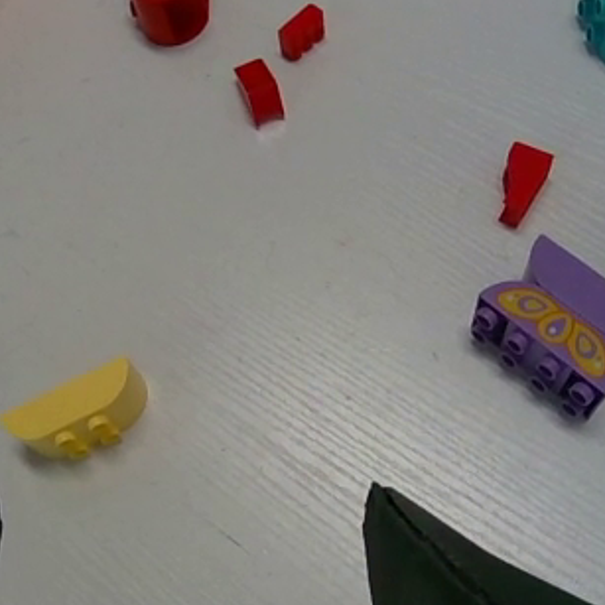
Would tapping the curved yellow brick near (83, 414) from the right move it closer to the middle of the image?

No.

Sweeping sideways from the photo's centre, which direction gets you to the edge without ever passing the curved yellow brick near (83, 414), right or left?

Right.

